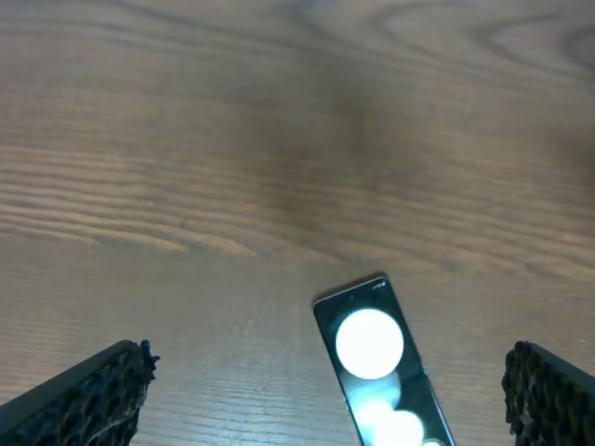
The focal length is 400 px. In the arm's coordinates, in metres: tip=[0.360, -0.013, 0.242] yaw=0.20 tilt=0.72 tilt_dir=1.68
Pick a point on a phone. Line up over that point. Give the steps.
Phone: pixel (377, 363)
Where the gripper would land: (302, 340)
Gap right in the image ≈ 0.061 m
Gap up in the image ≈ -0.018 m
Image right, in the arm's axes = (cos(yaw), sin(yaw)) = (cos(0.20), sin(0.20)) = (0.980, 0.199)
Image up, in the arm's axes = (-sin(yaw), cos(yaw)) = (-0.199, 0.980)
Move = gap right · image right + gap up · image up = 0.061 · (0.980, 0.199) + (-0.018) · (-0.199, 0.980) = (0.063, -0.006) m
New position = tip + move = (0.360, -0.013) + (0.063, -0.006) = (0.423, -0.019) m
Length of the move = √(0.063² + (-0.006)²) = 0.063 m
Already lined up (within 0.02 m)? 0.063 ≥ 0.02, so no
